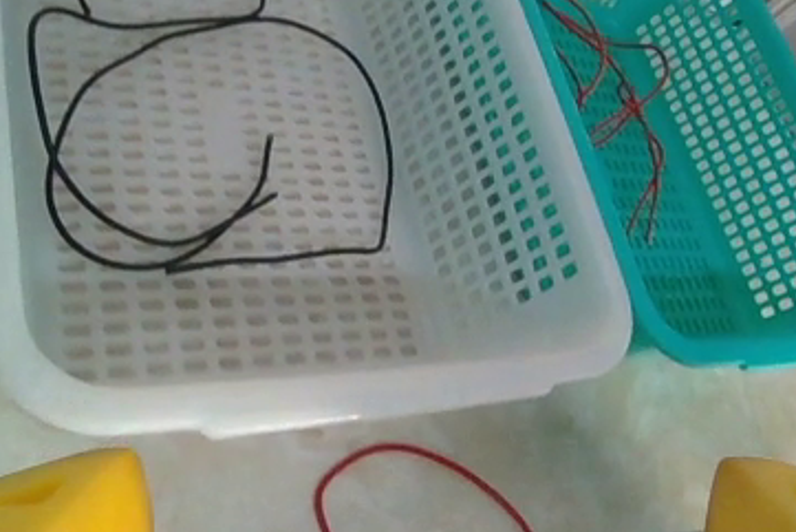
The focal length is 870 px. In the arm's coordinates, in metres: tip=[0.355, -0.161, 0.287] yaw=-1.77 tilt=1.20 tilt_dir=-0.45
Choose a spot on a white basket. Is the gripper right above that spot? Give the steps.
White basket: pixel (283, 407)
Where the gripper would land: below the image
Gap right in the image ≈ 0.050 m
Gap up in the image ≈ 0.084 m
Image right, in the arm's axes = (cos(yaw), sin(yaw)) = (cos(-1.77), sin(-1.77)) = (-0.198, -0.980)
Image up, in the arm's axes = (-sin(yaw), cos(yaw)) = (0.980, -0.198)
Move = gap right × image right + gap up × image up = 0.050 × (-0.198, -0.980) + 0.084 × (0.980, -0.198) = (0.072, -0.066) m
New position = tip + move = (0.355, -0.161) + (0.072, -0.066) = (0.427, -0.227) m
Distance to move = √(0.072² + (-0.066)²) = 0.098 m
Lined up (within 0.02 m)? 0.098 ≥ 0.02, so no
